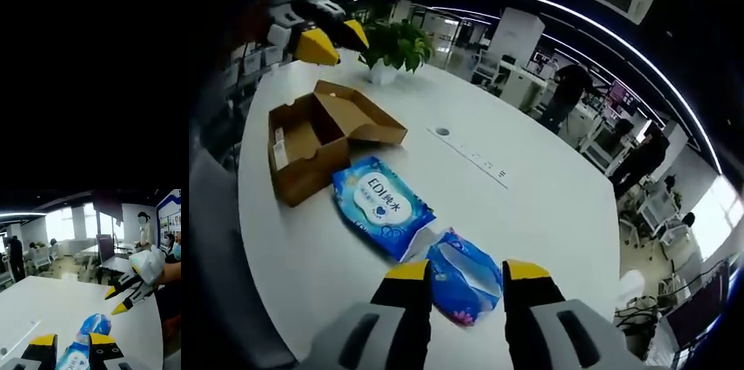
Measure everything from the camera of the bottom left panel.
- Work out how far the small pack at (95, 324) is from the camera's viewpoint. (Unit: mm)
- Around 362 mm.
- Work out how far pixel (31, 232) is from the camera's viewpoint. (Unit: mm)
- Around 4905 mm.
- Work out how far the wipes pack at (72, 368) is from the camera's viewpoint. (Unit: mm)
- Around 223 mm.
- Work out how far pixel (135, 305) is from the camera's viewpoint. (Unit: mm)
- Around 546 mm.
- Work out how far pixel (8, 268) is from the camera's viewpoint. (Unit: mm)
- Around 1825 mm.
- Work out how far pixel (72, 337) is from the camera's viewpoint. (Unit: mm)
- Around 371 mm.
